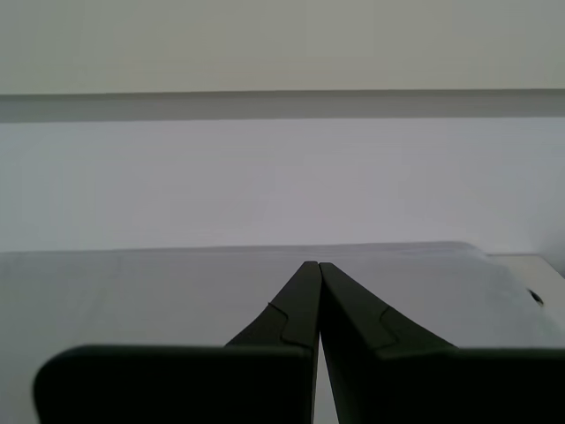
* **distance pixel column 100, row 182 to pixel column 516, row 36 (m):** 0.592
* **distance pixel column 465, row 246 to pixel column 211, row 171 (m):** 0.445
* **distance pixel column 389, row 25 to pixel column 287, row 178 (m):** 0.242
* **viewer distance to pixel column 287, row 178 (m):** 0.523
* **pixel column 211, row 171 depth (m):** 0.518
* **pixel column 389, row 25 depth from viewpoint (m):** 0.379
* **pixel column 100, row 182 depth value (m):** 0.528
